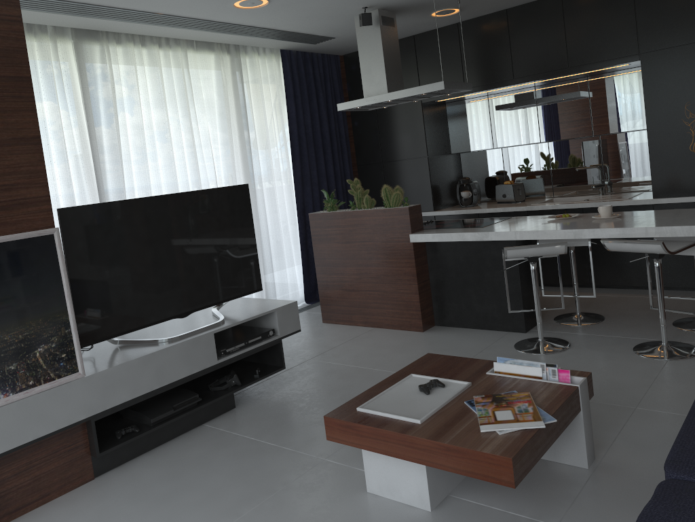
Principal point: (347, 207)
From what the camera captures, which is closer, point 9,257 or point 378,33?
point 9,257

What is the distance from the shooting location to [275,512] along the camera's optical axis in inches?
93.2

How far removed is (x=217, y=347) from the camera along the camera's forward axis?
344cm

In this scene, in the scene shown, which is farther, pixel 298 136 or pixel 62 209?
pixel 298 136

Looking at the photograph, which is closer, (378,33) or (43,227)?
(43,227)

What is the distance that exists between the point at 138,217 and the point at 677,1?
419 centimetres

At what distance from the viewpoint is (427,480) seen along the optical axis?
224cm

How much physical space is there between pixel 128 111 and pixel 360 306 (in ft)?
7.96

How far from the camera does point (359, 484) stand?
250cm

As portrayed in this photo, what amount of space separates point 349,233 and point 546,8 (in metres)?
2.58

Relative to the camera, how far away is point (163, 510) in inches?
97.9

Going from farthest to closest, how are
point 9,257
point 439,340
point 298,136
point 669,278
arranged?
point 298,136 > point 669,278 > point 439,340 > point 9,257

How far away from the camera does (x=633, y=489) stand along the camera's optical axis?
2.22m

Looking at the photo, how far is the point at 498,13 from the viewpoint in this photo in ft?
17.9

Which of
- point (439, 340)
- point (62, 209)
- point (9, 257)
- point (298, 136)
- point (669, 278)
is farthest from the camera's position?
point (298, 136)

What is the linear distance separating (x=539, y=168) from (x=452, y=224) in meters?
1.82

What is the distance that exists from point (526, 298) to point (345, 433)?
92.0 inches

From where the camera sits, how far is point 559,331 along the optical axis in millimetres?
4186

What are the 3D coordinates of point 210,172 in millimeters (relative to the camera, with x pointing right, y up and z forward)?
(-1212, 303, 5288)

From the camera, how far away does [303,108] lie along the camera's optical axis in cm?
619

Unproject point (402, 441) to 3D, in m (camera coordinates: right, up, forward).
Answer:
(0.20, -0.84, 2.16)

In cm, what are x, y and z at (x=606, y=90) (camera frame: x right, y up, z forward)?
(233, 106, 540)

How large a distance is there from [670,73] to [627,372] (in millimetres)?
2546
